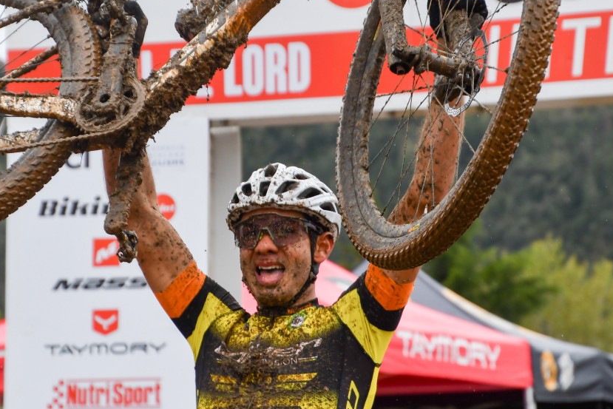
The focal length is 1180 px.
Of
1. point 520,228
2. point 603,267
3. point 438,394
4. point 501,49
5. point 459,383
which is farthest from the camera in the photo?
point 520,228

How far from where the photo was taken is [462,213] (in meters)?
3.15

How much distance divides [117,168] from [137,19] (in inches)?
21.1

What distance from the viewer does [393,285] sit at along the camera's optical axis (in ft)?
11.9

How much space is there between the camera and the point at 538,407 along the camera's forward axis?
11.7 m

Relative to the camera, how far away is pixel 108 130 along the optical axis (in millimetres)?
3704

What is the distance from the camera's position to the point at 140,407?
6466 mm

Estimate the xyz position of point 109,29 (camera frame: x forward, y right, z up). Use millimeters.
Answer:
(3952, -661, 584)

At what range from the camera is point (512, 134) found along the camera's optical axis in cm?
301

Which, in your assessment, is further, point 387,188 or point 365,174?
point 387,188

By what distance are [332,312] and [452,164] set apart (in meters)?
0.60

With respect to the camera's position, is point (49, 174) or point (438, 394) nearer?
point (49, 174)

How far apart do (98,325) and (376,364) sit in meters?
3.19

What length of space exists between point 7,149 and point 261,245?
867 millimetres

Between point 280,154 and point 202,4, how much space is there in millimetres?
53350

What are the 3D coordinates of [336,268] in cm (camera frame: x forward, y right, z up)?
(1024, 26, -55)

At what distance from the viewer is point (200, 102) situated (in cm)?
678

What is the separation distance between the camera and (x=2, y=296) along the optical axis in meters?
49.8

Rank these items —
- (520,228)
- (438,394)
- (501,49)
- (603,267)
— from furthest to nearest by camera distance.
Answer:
(520,228) > (603,267) > (438,394) > (501,49)

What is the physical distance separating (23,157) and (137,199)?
411 mm

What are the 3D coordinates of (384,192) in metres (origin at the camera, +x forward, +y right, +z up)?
(47.45, 3.11, 0.47)

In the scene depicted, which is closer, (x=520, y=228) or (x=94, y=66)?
(x=94, y=66)

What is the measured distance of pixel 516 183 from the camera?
197 feet
